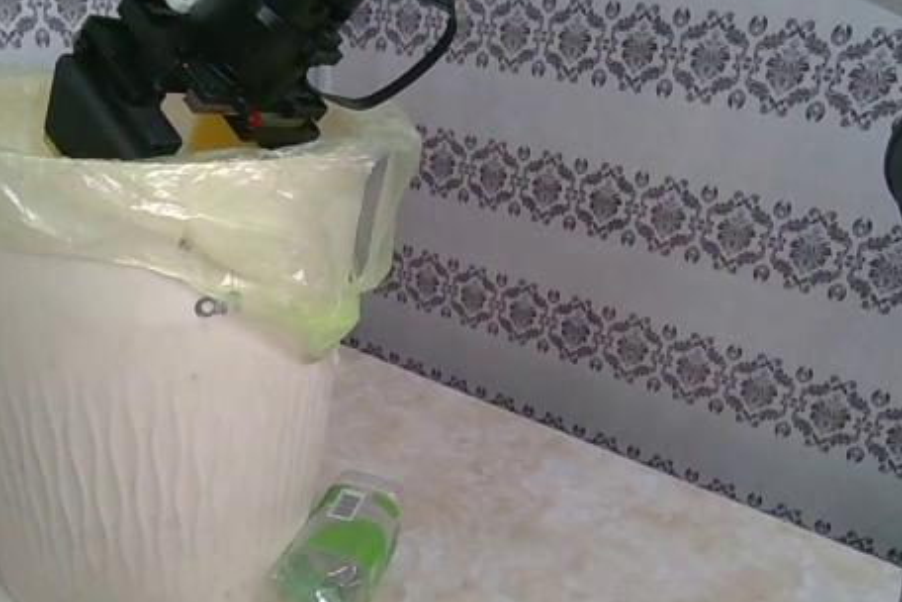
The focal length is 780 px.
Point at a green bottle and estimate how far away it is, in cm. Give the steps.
Pixel: (335, 563)
Endpoints: (285, 553), (373, 597)
Span in pixels = √((373 − 285)² + (597 − 553)²) = 98 px
True span ≈ 6.2 cm
Distance from the camera = focal length × true span ÷ span in pixels = 780 × 6.2 ÷ 98 = 49.3 cm
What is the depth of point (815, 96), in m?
0.596
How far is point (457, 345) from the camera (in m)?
0.883
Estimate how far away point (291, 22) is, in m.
0.335
